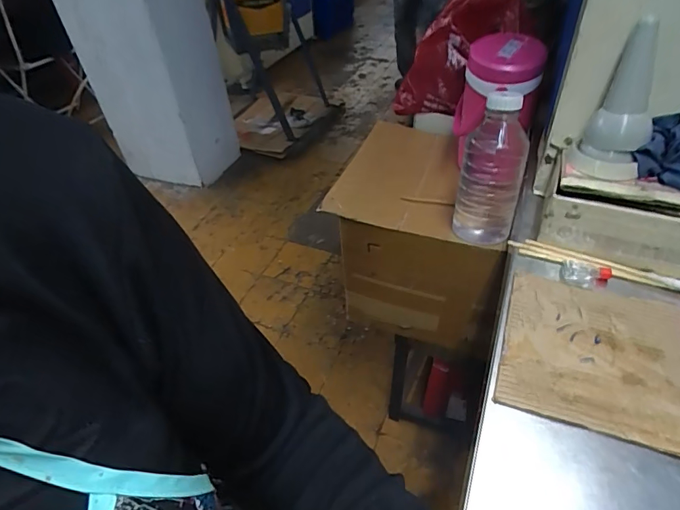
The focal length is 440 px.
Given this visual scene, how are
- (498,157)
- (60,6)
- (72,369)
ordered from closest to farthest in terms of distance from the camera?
(72,369)
(498,157)
(60,6)

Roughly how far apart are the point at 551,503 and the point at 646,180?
37.8 cm

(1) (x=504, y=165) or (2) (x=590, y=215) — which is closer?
(2) (x=590, y=215)

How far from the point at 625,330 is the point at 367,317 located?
544 millimetres

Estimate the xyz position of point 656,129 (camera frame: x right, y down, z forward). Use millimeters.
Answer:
(384, -152, 520)

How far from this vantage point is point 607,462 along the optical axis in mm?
359

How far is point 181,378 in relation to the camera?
0.602ft

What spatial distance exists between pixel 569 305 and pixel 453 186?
356mm

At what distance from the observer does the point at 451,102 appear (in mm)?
956

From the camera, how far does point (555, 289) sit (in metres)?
0.501

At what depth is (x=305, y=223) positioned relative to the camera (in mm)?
1865

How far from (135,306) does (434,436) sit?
1.167 meters

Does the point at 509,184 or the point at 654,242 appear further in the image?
the point at 509,184

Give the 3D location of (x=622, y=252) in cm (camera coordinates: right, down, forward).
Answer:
(34.0, -0.3, 51.7)

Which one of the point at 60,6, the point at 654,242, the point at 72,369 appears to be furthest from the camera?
the point at 60,6

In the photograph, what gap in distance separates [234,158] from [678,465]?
2195 millimetres

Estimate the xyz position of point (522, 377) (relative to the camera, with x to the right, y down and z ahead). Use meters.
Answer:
(0.177, 0.119, 0.420)

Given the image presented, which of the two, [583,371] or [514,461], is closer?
[514,461]

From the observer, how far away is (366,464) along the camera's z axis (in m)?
0.277

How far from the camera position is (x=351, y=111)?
284.7cm

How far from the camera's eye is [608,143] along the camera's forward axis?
0.514 metres

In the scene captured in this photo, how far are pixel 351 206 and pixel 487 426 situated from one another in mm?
489

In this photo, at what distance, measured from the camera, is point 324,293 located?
1611 mm
